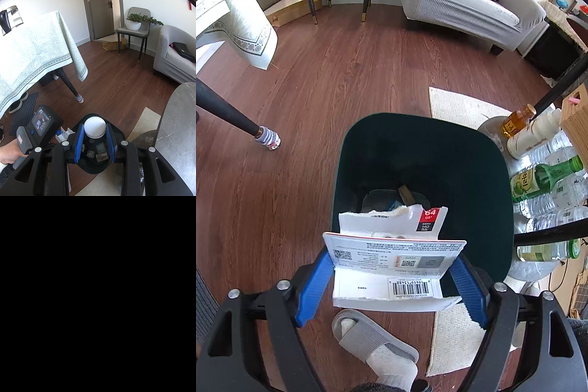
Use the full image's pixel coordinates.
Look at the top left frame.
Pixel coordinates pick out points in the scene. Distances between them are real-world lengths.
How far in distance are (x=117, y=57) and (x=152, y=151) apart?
138.2 cm

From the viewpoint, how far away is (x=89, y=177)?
0.436 m

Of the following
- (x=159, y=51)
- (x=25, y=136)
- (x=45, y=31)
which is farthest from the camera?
(x=159, y=51)

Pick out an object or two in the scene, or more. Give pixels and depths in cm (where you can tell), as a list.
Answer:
- round grey table (188, 128)
- white fluted paper cup (95, 127): 11.0 cm

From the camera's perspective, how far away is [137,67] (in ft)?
3.524

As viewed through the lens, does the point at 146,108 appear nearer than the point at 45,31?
No

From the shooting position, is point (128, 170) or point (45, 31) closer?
point (128, 170)

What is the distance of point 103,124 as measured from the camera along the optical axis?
11.3cm

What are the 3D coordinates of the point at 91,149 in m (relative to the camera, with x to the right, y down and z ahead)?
(-0.043, 0.349, 0.554)

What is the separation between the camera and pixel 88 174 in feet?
1.471

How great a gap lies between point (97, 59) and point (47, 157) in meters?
1.342

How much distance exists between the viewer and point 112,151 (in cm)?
7.1

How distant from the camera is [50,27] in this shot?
26.7 cm

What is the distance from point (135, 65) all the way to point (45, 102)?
117.5 cm

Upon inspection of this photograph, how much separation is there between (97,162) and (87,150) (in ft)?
0.335

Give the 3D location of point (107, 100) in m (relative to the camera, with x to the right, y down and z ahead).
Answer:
(0.082, 0.019, 0.807)

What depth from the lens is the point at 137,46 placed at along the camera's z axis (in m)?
1.353

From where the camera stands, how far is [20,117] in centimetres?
76.7
